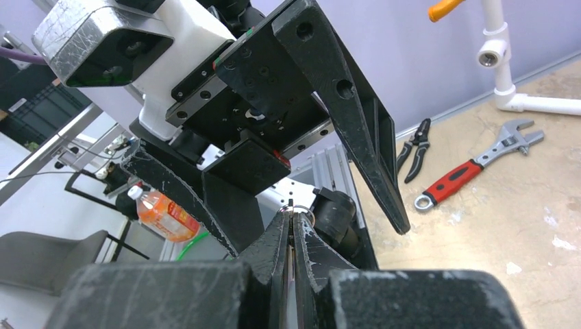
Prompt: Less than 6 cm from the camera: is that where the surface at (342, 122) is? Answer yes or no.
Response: No

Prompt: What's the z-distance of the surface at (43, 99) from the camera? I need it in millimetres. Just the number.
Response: 2557

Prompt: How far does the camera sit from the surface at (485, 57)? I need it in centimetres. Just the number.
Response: 49.1

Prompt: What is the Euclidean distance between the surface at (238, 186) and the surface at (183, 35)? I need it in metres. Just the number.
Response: 0.108

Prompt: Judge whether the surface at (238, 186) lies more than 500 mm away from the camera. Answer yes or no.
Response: No

